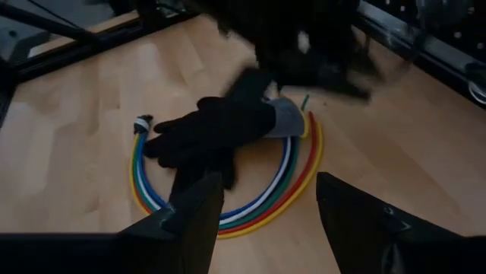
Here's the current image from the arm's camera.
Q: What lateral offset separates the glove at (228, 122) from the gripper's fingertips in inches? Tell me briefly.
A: From here, 1.3 inches to the left.
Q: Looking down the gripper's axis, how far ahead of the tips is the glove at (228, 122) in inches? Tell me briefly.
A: Estimated 8.4 inches.
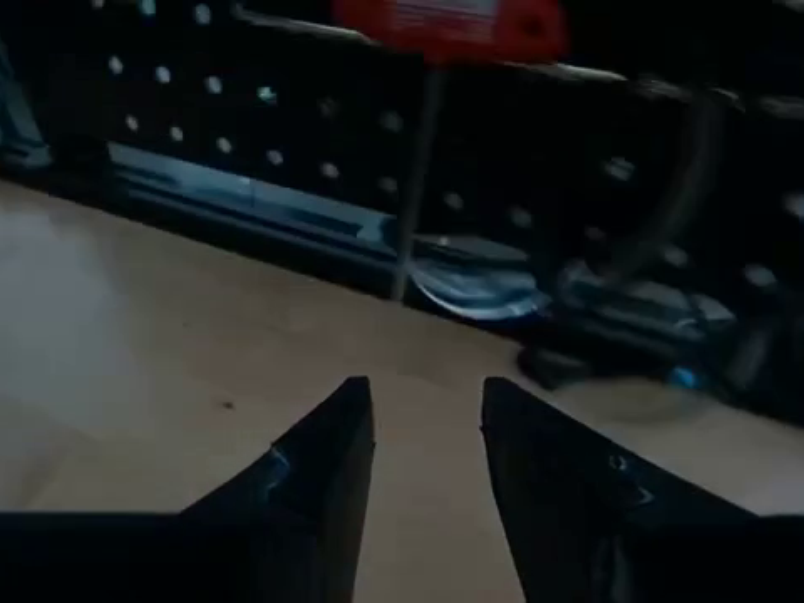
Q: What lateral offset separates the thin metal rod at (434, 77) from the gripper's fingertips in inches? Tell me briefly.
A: From here, 0.5 inches to the right.
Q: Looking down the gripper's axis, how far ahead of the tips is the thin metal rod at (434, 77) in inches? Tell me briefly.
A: Estimated 5.7 inches.
